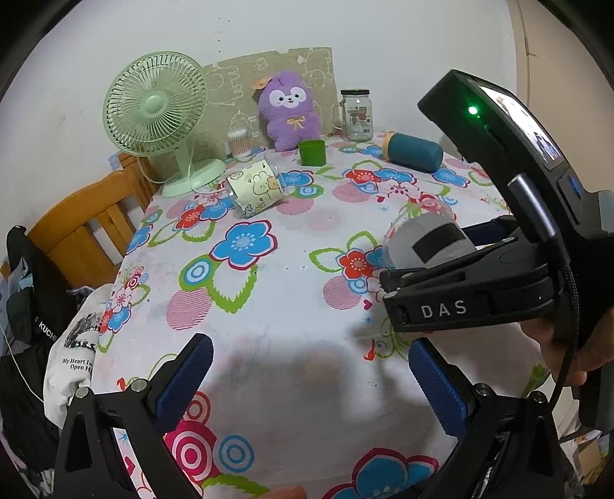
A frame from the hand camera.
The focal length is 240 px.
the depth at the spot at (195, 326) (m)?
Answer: 0.202
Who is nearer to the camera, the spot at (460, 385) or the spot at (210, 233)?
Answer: spot at (460, 385)
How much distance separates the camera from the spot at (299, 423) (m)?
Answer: 0.134
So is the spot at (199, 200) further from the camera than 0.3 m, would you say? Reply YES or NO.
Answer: YES.
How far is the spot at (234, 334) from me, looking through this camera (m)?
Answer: 0.192
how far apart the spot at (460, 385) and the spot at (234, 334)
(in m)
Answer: 0.175
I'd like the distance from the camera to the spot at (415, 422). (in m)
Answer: 0.121
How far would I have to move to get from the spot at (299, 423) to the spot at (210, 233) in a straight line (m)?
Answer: 0.271
